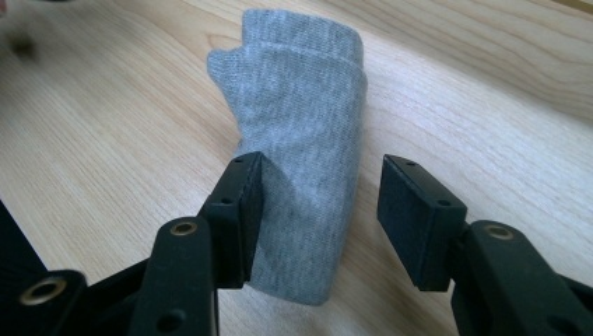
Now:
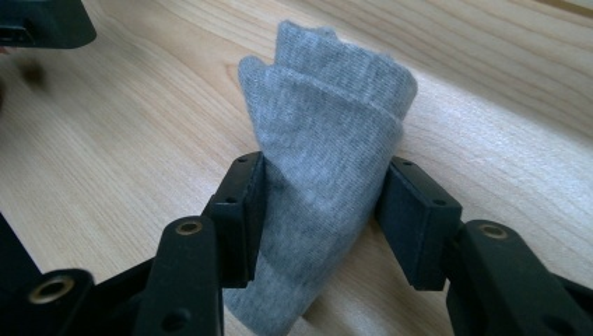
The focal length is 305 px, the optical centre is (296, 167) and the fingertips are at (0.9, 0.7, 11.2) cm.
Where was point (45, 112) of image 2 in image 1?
[33, 80]
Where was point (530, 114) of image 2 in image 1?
[475, 72]
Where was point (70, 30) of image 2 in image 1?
out of view
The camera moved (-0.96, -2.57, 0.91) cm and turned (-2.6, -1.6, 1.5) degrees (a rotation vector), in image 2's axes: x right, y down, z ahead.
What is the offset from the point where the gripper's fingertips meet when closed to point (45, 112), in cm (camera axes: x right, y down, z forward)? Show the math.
Match in image 1: (33, 80)
Lens distortion: small
Corrected for the turn = (33, 80) rotated by (2.6, 1.6, -1.5) degrees = (42, 74)
Shift in y = 74 - 112 = -38 px
Pixels from centre = 74 - 167 = -93 px
Depth = (focal length × move down - pixels from centre × move ahead) / shift = (305 × (-2.57) - (-93) × 0.91) / (-38) = (-783.85 - (-84.63)) / (-38) = -699.22 / (-38) = 18.4 cm
Right of the camera ≈ -15.3 cm
Down from the camera ≈ -3.4 cm
From the fingertips = (right, down, depth) - fingertips = (-15.3, -3.4, 18.4) - (0.9, 0.7, 11.2) = (-16.2, -4.1, 7.2) cm
Between the fingers? no
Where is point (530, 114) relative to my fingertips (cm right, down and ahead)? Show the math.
Match in image 1: (475, 72)
Lens distortion: small
Corrected for the turn = (475, 72) rotated by (2.6, 1.6, -1.5) degrees = (487, 50)
Shift in y = 50 - 114 = -64 px
Pixels from centre = 50 - 167 = -117 px
Depth = (focal length × move down - pixels from centre × move ahead) / shift = (305 × (-2.57) - (-117) × 0.91) / (-64) = (-783.85 - (-106.47)) / (-64) = -677.38 / (-64) = 10.6 cm
Right of the camera ≈ 8.3 cm
Down from the camera ≈ -1.9 cm
From the fingertips = (right, down, depth) - fingertips = (8.3, -1.9, 10.6) - (0.9, 0.7, 11.2) = (7.4, -2.6, -0.6) cm
Between the fingers? no
